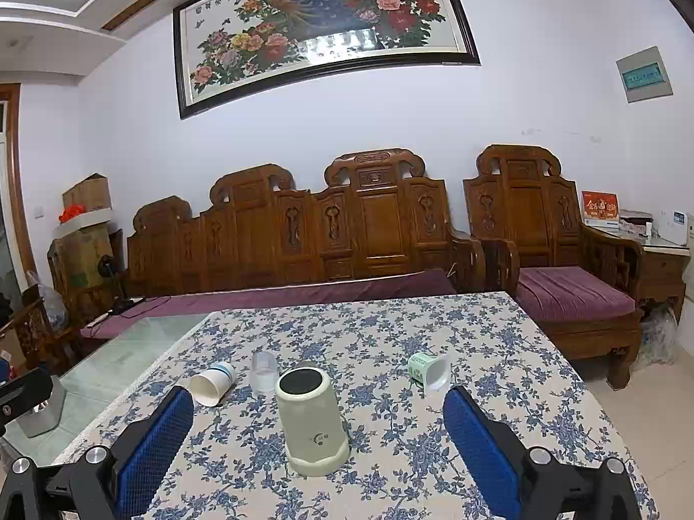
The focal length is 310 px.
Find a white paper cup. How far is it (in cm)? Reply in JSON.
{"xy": [212, 385], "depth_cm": 54.0}
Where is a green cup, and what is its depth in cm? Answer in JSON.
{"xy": [428, 369], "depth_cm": 48.8}
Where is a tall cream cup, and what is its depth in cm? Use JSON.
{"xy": [311, 423], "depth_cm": 34.9}
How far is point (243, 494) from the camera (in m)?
0.353
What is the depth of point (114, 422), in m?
0.515
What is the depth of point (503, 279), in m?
0.978
